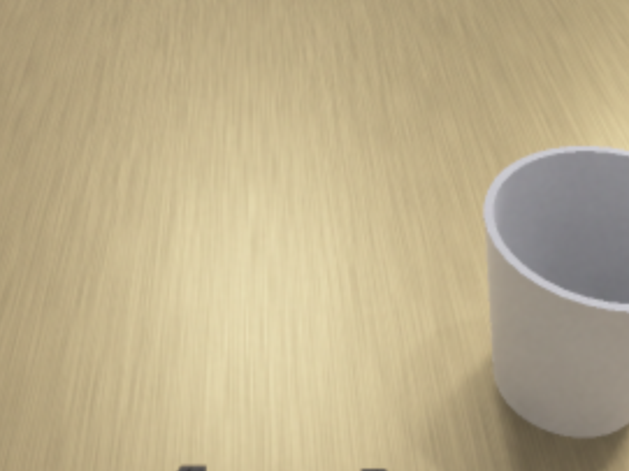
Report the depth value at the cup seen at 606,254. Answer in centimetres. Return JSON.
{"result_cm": 34.2}
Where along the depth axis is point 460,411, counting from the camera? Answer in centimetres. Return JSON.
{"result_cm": 33.7}
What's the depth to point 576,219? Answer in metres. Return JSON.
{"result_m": 0.337}
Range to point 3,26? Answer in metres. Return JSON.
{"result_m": 0.557}
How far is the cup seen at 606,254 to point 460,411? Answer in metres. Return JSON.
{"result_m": 0.082}
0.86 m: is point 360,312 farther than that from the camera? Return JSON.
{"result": false}
